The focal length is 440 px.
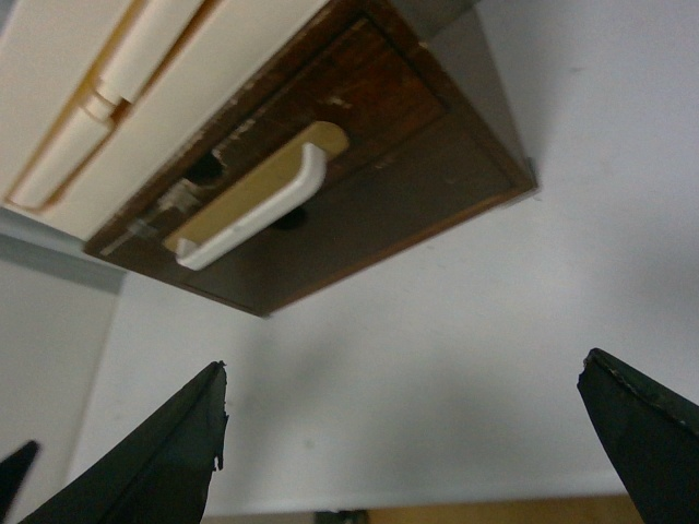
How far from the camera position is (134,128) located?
0.884 feet

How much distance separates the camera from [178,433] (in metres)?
0.077

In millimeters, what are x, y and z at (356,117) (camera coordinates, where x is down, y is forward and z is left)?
(-93, 270, -4)

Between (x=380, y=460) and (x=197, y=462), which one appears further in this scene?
(x=380, y=460)

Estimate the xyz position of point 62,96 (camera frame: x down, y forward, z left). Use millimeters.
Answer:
(-100, 253, 168)

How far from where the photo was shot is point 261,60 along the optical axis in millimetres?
238

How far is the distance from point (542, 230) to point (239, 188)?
0.758 feet

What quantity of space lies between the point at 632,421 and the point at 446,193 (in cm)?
27.4

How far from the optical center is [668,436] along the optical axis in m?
0.075

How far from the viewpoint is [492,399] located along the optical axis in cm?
31.2

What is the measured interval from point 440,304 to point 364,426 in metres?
0.127

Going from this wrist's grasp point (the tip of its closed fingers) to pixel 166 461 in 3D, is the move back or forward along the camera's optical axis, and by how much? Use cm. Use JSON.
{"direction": "back", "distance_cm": 2.7}

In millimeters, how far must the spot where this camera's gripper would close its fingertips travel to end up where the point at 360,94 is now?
199

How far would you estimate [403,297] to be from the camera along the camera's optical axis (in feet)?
1.321

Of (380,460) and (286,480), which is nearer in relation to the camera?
(380,460)

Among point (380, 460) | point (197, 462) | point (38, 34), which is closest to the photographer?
point (197, 462)

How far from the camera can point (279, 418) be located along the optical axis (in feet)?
1.510

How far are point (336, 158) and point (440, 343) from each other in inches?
6.77

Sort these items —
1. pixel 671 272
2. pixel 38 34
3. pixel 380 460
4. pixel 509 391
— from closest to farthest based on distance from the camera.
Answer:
1. pixel 38 34
2. pixel 671 272
3. pixel 509 391
4. pixel 380 460

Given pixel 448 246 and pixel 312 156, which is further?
pixel 448 246

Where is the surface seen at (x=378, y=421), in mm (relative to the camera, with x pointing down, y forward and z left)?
(133, 373, -24)

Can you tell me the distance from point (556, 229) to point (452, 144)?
107 mm

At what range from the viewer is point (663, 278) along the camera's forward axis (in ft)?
0.878

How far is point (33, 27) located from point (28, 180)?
136 mm

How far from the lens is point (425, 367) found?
1.186 feet

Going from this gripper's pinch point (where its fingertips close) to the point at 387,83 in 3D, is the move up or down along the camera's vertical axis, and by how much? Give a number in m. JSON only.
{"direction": "up", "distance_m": 0.128}

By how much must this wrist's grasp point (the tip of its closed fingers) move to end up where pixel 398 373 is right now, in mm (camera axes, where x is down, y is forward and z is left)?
(70, 277, -34)
